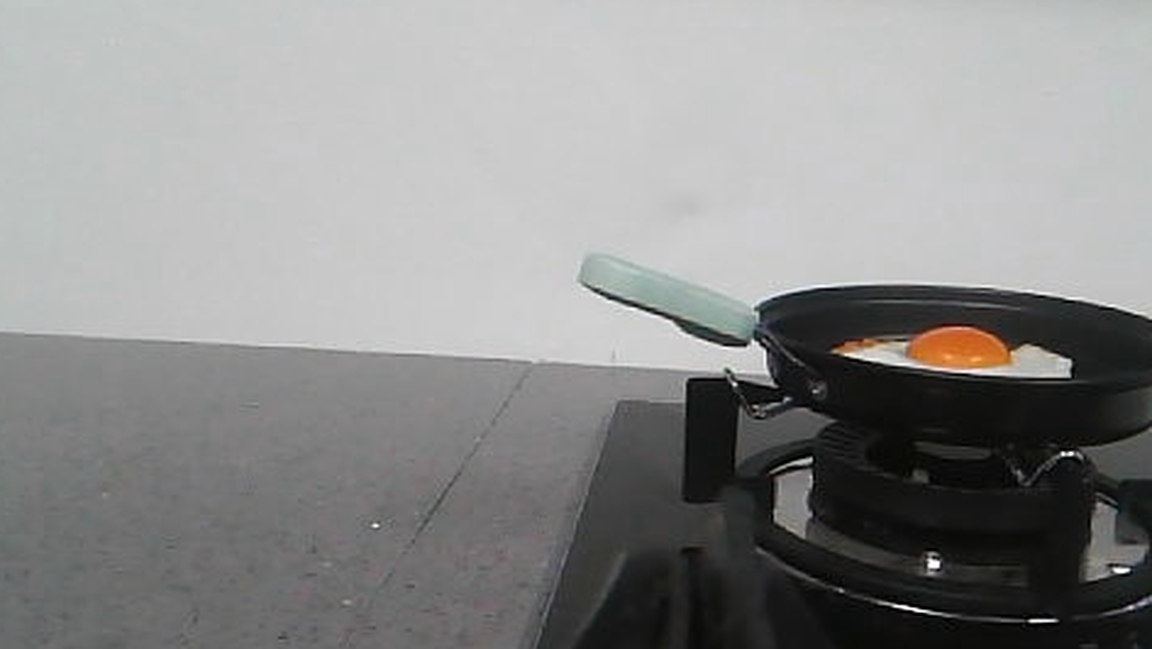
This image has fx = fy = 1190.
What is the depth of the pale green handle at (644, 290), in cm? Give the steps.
Real span ≈ 6.3 cm
Edges: (581, 265), (756, 334)
Apparent span = √((756 - 581)² + (334 - 265)²) = 188 px
Depth = focal length × real span / apparent span = 1190 × 6.3 / 188 = 39.9 cm
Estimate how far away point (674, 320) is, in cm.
38.3
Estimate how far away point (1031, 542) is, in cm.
42.0
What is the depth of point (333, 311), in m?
0.746
